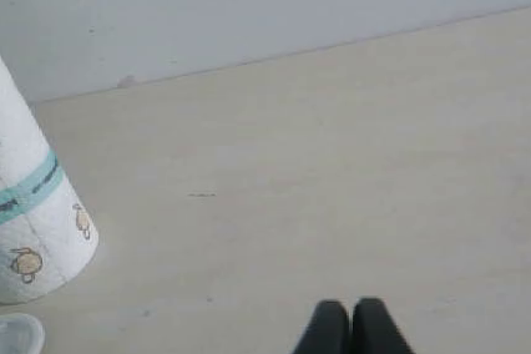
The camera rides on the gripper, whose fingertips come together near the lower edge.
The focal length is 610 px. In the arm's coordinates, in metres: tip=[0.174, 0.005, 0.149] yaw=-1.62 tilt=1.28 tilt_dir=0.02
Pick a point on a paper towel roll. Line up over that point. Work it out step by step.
Paper towel roll: pixel (28, 236)
Going straight down, the gripper lands: below the picture
Error right in the picture ≈ -0.238 m
Error up in the picture ≈ 0.219 m
Picture right, in the arm's axes = (cos(yaw), sin(yaw)) = (cos(-1.62), sin(-1.62)) = (-0.049, -0.999)
Picture up, in the arm's axes = (-sin(yaw), cos(yaw)) = (0.999, -0.049)
Move = error right * picture right + error up * picture up = -0.238 * (-0.049, -0.999) + 0.219 * (0.999, -0.049) = (0.230, 0.227) m
Target = tip + move = (0.174, 0.005) + (0.230, 0.227) = (0.404, 0.232) m
Length of the move = sqrt(0.230^2 + 0.227^2) = 0.323 m
Lined up before moving (within 0.02 m)? 0.323 >= 0.02, so no
